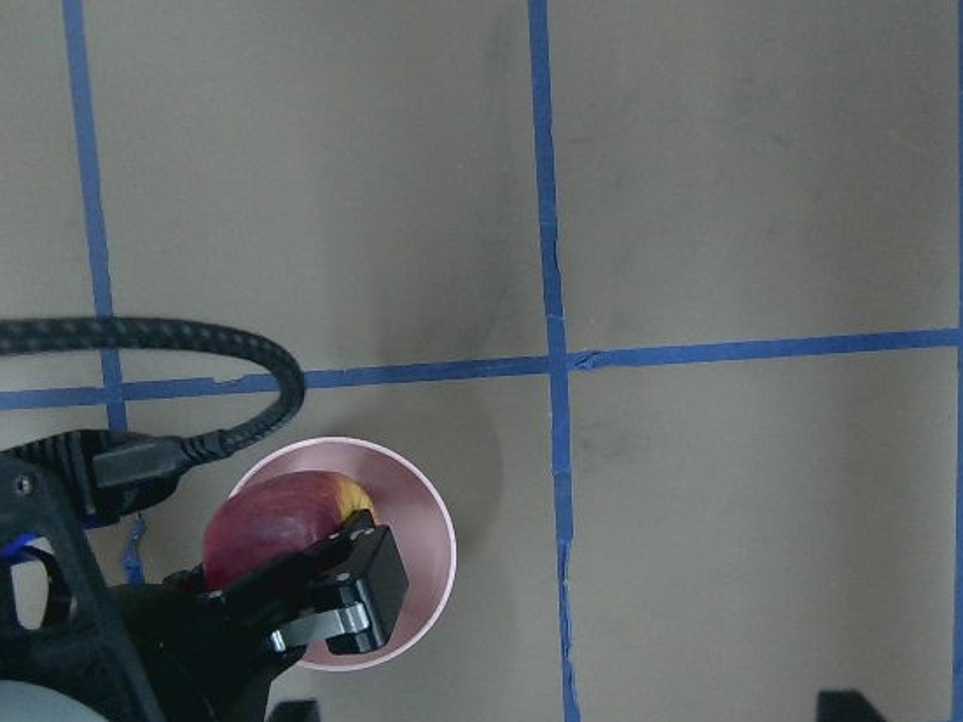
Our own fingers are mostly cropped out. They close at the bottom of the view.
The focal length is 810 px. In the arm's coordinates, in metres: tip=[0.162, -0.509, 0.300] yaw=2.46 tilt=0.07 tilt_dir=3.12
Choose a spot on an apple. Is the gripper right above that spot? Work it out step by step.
Apple: at (284, 514)
Going straight down, the gripper lands at: (499, 493)
Offset right in the image ≈ -0.091 m
Offset up in the image ≈ 0.014 m (as if seen from straight overhead; perspective puts the point's pixel below the landing spot)
Image right, in the arm's axes = (cos(yaw), sin(yaw)) = (cos(2.46), sin(2.46)) = (-0.777, 0.630)
Image up, in the arm's axes = (-sin(yaw), cos(yaw)) = (-0.630, -0.777)
Move = offset right × image right + offset up × image up = -0.091 × (-0.777, 0.630) + 0.014 × (-0.630, -0.777) = (0.062, -0.068) m
Goal = tip + move = (0.162, -0.509) + (0.062, -0.068) = (0.224, -0.577) m
Length of the move = √(0.062² + (-0.068)²) = 0.092 m
Lined up (within 0.02 m)? 0.092 ≥ 0.02, so no
